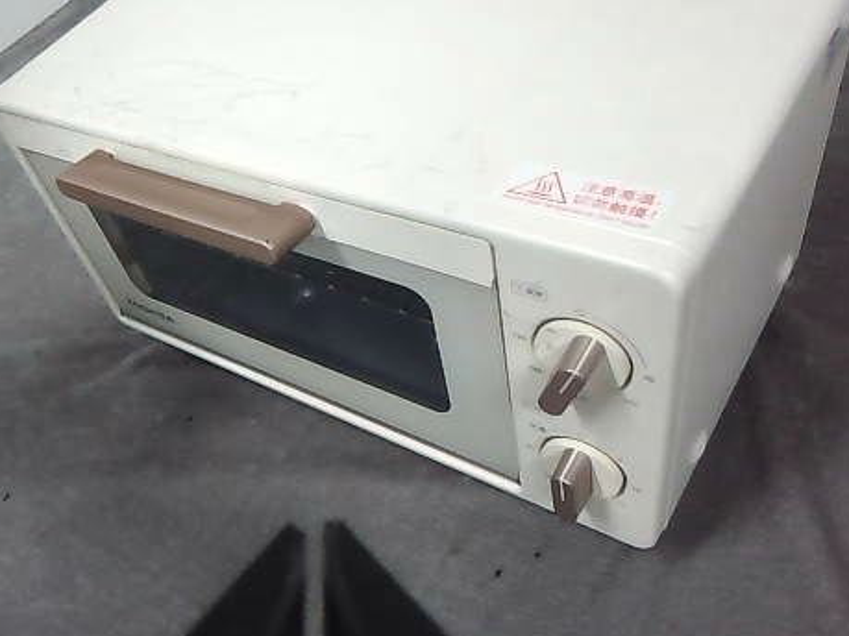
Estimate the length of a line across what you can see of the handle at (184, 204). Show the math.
Physical span ≈ 2.5 cm
Opposite edges: (176, 233), (191, 181)
Apparent span = sqrt((191 - 176)^2 + (233 - 181)^2) = 54 px
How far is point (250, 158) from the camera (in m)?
0.345
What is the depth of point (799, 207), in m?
0.401
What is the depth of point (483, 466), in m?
0.420
